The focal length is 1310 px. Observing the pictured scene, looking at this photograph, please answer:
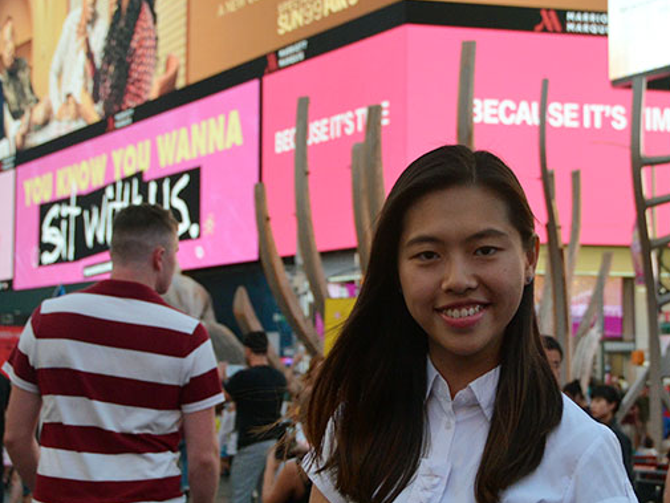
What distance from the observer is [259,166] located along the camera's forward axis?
35.0 meters

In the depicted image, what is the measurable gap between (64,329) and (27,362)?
0.19 metres

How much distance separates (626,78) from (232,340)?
1001 centimetres

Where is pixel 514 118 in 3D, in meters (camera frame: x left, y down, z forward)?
(-4.22, -3.13, 30.79)

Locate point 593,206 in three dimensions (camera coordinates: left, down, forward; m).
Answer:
(-6.16, -1.07, 30.99)

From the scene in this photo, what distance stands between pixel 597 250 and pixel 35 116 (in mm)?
27509

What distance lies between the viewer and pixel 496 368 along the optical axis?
6.87 feet

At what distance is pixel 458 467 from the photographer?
201cm

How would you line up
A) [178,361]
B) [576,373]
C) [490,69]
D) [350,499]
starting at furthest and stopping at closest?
[490,69], [576,373], [178,361], [350,499]

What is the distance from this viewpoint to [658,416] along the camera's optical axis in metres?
12.4

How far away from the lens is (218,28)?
123ft

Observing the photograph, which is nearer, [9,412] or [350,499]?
[350,499]

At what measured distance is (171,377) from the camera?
14.2 feet

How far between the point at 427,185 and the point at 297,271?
1207 inches

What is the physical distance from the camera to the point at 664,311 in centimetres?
3611

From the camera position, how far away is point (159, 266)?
4.55 metres

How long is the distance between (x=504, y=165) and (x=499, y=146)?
2838 centimetres

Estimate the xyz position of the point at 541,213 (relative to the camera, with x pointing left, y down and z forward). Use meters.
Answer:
(-4.41, -0.82, 27.81)

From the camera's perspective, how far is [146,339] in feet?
14.2

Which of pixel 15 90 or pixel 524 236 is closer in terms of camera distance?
pixel 524 236

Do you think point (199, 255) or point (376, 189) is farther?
point (199, 255)

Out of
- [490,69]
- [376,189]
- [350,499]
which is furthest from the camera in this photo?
[490,69]

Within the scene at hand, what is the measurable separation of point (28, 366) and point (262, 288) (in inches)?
1237
